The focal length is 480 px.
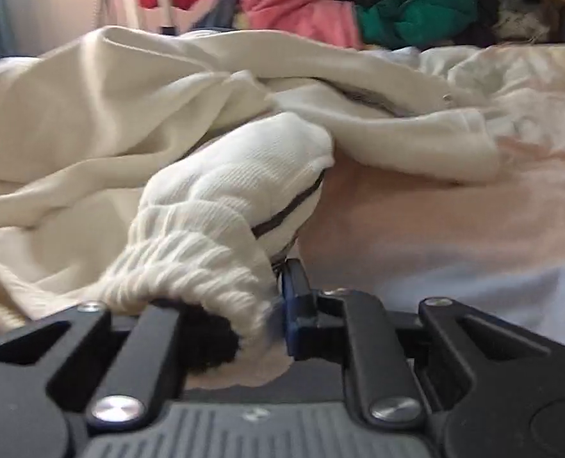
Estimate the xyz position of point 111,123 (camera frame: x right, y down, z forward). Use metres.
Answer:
(-0.135, -0.081, 0.354)

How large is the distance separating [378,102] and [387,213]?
0.607ft

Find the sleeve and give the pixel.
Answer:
[243,177]

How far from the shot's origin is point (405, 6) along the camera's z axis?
1.106m

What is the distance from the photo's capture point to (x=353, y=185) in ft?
1.323

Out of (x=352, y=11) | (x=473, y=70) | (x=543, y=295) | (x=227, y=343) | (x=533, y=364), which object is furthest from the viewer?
(x=352, y=11)

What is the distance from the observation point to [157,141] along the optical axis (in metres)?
0.351

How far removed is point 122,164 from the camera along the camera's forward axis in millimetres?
342

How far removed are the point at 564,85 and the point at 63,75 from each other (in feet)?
2.014

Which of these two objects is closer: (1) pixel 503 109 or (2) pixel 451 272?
(2) pixel 451 272

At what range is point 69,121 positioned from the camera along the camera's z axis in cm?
37.5

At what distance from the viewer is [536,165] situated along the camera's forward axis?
422mm

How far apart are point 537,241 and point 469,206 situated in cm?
6.6

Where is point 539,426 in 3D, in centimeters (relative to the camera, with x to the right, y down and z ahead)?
(3.4, 2.8, 5.4)

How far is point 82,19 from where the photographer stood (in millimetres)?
1505

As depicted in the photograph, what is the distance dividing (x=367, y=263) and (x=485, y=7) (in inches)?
43.59

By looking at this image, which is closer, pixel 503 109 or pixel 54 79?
pixel 54 79

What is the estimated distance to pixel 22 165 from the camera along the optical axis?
1.222 feet
